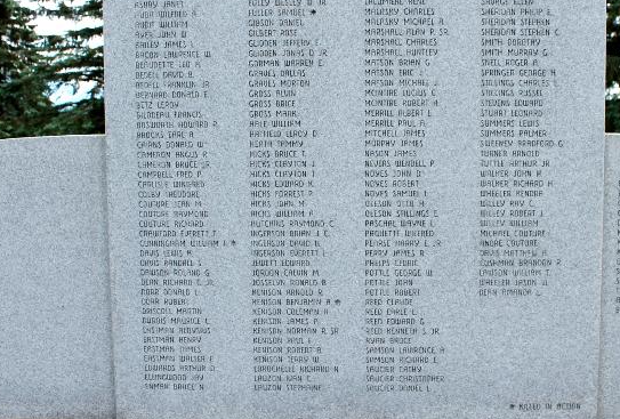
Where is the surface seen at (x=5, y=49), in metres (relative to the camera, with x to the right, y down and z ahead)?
(-11.95, -6.30, 27.28)

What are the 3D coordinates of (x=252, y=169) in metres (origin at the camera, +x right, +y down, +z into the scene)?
(-0.38, -0.27, 4.53)

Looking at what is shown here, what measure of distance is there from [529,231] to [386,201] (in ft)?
3.23

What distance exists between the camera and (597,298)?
14.3 feet

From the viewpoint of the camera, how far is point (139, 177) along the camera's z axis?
4.64 meters

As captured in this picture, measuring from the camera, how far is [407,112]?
440 centimetres

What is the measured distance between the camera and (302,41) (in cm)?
447

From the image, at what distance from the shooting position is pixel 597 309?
437 cm

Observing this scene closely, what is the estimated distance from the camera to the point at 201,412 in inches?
185

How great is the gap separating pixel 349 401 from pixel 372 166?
5.36 feet

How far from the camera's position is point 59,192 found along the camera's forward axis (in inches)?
188

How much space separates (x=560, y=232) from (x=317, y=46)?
2.05m

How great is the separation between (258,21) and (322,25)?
1.41ft

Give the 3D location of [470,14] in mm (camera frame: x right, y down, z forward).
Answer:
(1070, -1295, 4334)

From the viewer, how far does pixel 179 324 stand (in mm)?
4684

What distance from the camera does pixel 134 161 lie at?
464cm

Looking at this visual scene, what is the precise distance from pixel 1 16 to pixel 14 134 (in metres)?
9.22

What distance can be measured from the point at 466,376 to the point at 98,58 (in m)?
15.6
